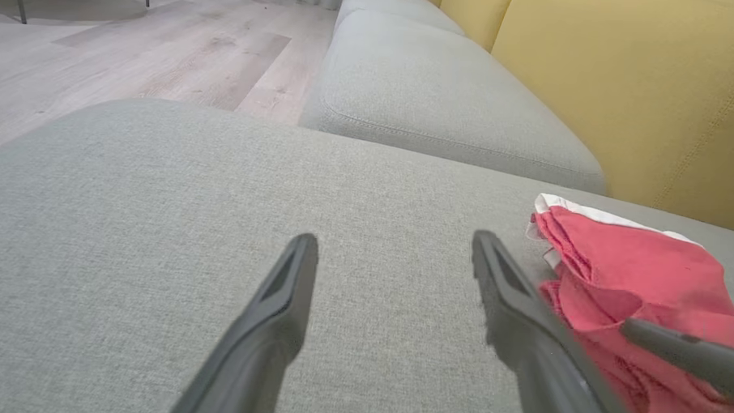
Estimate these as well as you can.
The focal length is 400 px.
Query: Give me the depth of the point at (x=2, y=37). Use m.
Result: 1.396
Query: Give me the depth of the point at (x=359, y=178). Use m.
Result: 0.376
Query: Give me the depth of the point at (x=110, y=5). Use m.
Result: 1.999
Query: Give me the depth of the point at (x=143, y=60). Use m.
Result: 1.493
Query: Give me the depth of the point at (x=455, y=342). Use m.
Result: 0.234
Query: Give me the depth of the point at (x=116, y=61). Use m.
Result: 1.432
